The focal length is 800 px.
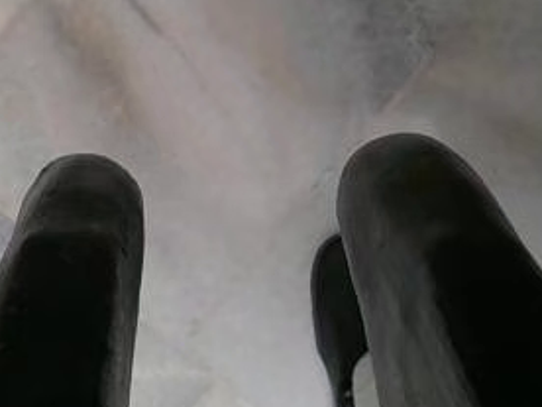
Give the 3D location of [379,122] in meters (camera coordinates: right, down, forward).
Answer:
(0.087, -0.066, 0.665)

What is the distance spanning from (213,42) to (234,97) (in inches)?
1.93

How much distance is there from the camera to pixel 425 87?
2.174 feet

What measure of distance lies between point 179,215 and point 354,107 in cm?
16.9

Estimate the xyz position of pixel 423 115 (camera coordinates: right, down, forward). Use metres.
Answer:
(0.122, -0.072, 0.665)

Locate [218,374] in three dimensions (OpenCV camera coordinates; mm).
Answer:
(-45, 142, 680)

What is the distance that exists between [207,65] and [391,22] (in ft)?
0.506

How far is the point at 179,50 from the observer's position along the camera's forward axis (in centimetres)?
65.8

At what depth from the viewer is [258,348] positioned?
67.8 cm

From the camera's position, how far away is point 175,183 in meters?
0.668

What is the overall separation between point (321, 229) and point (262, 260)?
0.055m

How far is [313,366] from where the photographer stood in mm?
679

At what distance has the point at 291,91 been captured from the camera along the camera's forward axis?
662 millimetres

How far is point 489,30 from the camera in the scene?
2.162 ft

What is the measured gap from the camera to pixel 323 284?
0.655 meters

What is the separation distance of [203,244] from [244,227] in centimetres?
3.7

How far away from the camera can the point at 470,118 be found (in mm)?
665
